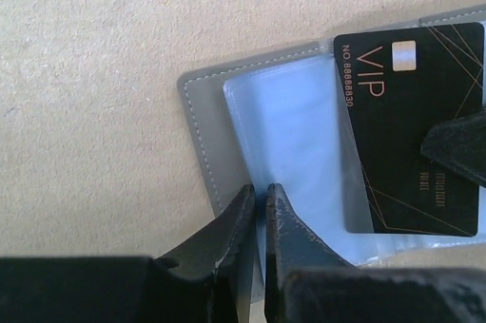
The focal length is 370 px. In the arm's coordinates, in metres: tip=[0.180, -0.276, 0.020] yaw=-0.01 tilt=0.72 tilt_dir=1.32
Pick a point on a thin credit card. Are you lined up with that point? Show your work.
Thin credit card: pixel (409, 80)
Spot straight below the gripper: (258, 186)
Error right in the image ≈ 0.053 m
Error up in the image ≈ 0.045 m
Image right, in the arm's axes = (cos(yaw), sin(yaw)) = (cos(-0.01), sin(-0.01)) = (1.000, -0.010)
Image up, in the arm's axes = (-sin(yaw), cos(yaw)) = (0.010, 1.000)
Move = error right * image right + error up * image up = 0.053 * (1.000, -0.010) + 0.045 * (0.010, 1.000) = (0.053, 0.044) m
Target = tip + move = (0.180, -0.276) + (0.053, 0.044) = (0.233, -0.232) m
Length of the move = sqrt(0.053^2 + 0.044^2) = 0.069 m
Lined up (within 0.02 m)? 0.069 >= 0.02, so no
